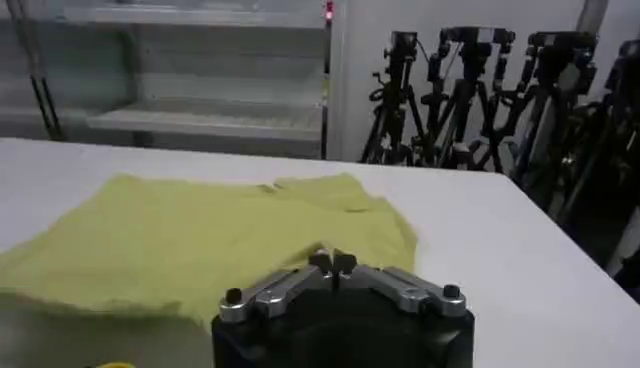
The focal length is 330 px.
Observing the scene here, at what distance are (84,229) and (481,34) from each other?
49.06 inches

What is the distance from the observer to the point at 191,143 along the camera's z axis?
1.584 metres

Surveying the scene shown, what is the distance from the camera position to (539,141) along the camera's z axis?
48.26 inches

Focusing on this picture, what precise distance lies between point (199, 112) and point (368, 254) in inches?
45.21

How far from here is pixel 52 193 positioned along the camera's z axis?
0.555m

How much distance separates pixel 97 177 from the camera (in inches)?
24.35

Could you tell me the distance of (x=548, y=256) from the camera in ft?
1.453

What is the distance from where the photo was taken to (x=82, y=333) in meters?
0.307

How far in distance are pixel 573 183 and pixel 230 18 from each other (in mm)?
1340

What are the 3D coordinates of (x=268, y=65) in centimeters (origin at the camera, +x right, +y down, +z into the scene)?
(-24.1, -54.3, 143.7)

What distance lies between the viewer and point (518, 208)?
1.857 ft

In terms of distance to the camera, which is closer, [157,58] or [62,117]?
[62,117]

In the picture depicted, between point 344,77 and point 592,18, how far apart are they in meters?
1.089

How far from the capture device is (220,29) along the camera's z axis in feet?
4.595

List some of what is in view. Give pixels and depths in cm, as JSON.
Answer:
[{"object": "T-shirt", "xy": [201, 245], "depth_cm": 43.1}]

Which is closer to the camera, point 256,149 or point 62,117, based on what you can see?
point 62,117

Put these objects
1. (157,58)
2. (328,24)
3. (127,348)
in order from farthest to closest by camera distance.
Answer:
(157,58) > (328,24) > (127,348)

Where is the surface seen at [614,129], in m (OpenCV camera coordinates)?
(0.992, -0.208, 1.118)
